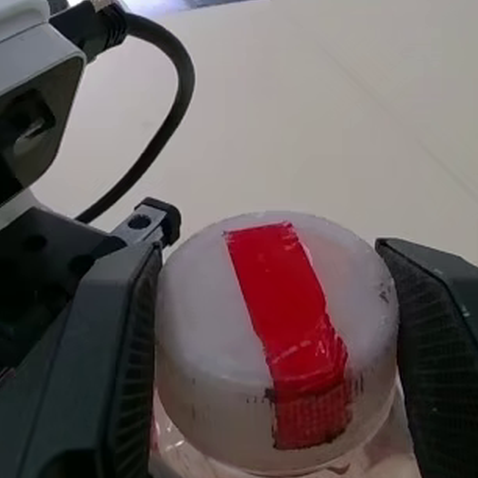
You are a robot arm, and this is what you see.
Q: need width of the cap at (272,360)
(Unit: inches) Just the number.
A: 1.3
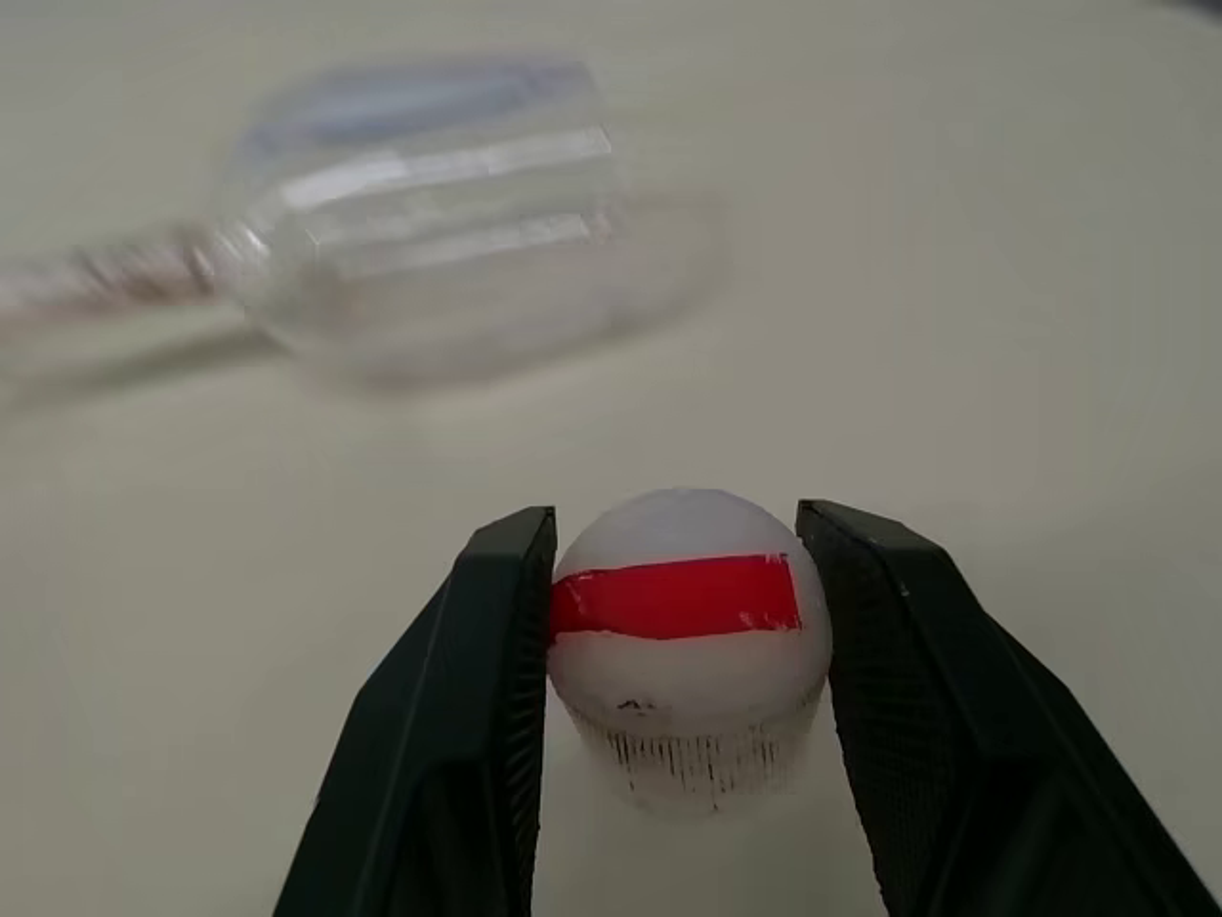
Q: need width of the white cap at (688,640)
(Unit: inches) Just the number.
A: 1.2
